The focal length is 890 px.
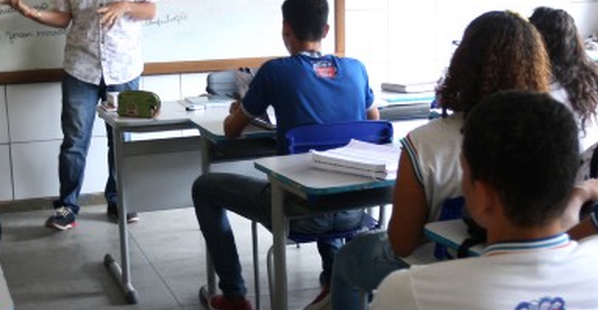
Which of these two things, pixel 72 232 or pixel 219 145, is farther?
pixel 72 232

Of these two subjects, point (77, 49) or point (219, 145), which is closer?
point (219, 145)

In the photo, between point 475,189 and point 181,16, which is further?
point 181,16

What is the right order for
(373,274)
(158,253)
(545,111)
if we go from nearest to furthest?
(545,111) < (373,274) < (158,253)

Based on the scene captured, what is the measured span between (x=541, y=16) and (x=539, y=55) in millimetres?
588

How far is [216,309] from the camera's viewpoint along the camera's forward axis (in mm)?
3340

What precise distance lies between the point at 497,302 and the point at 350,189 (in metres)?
1.07

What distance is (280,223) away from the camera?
2.66m

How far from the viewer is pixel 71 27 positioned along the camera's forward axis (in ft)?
15.2

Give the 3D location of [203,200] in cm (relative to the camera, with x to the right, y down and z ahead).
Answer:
(-35, 17, 325)

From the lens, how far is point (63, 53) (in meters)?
4.78

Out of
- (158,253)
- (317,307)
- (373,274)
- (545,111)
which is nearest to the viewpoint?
(545,111)

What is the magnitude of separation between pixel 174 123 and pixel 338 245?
80 centimetres

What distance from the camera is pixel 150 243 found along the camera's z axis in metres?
4.40

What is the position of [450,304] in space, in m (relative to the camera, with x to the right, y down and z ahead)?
(0.23, 0.23, 1.36)

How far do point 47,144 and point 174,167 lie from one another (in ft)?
4.84

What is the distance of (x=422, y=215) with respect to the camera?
214 centimetres

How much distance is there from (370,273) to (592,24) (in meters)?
4.29

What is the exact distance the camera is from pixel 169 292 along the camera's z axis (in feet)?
12.3

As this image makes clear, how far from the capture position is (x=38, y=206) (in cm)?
496

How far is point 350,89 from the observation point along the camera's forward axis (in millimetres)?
3121

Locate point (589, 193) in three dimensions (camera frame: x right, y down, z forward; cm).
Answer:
(66, 9, 205)

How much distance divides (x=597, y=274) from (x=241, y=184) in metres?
1.78
